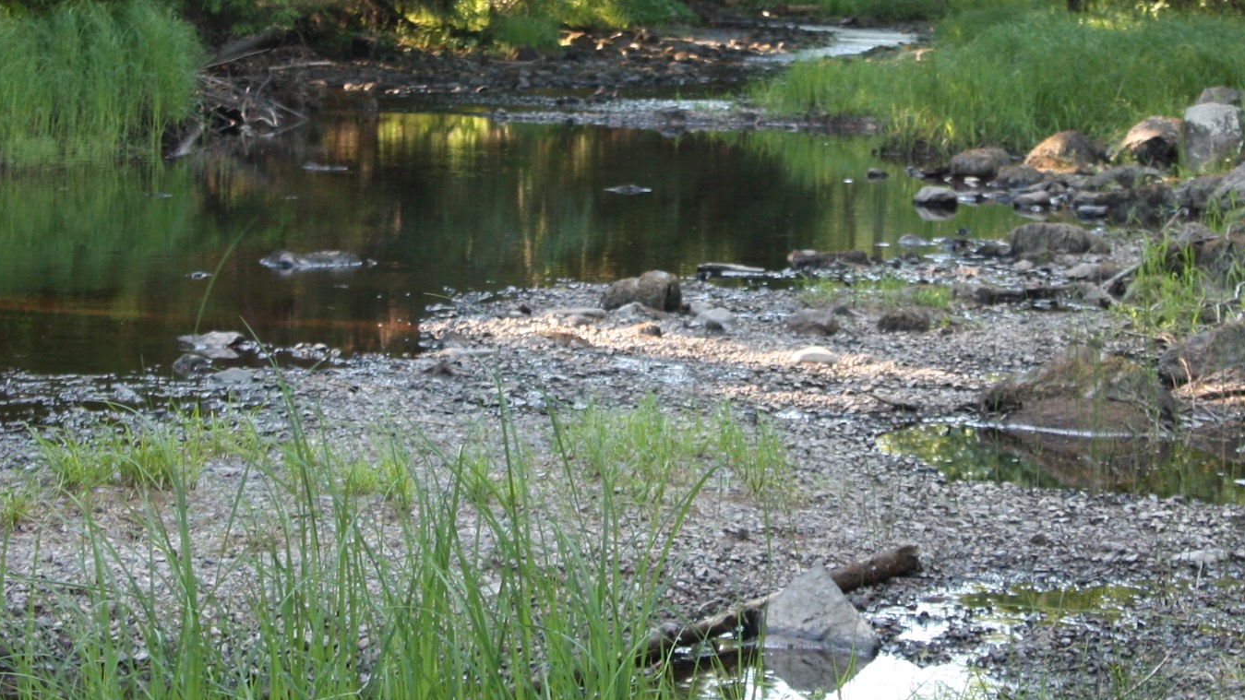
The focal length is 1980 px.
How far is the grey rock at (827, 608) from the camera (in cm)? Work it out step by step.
Opposite edges: (762, 637), (879, 637)
Physical size ≈ 34.0 cm
Apparent size = 879 - 762 = 117 px
Depth = focal length * physical size / apparent size = 1980 * 34.0 / 117 = 575.4 cm
